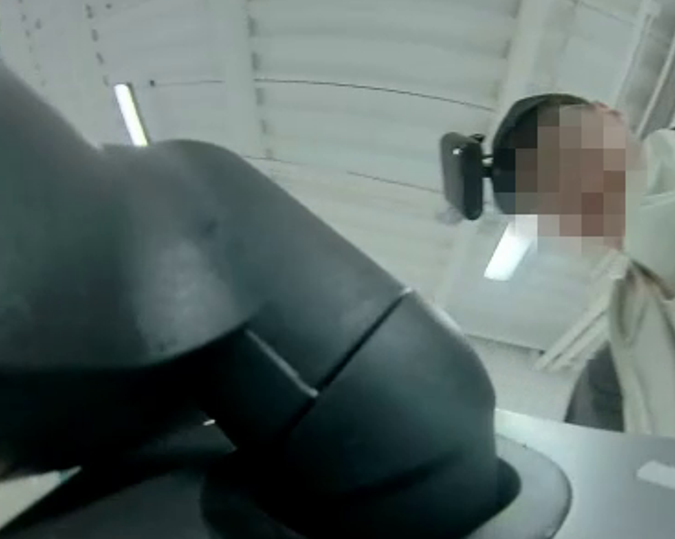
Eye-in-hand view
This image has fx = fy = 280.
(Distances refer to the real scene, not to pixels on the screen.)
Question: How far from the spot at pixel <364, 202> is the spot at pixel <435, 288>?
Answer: About 1.14 m.

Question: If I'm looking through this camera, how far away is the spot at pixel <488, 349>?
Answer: About 2.69 m.

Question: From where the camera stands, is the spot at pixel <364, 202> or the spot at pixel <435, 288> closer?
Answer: The spot at pixel <364, 202>.

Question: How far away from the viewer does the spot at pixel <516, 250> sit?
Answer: About 1.60 m.

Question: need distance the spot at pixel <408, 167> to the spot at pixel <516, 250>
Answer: About 0.95 m.

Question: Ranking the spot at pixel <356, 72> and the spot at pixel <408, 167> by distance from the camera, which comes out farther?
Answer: The spot at pixel <408, 167>.

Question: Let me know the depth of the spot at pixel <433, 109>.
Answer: About 1.49 m.

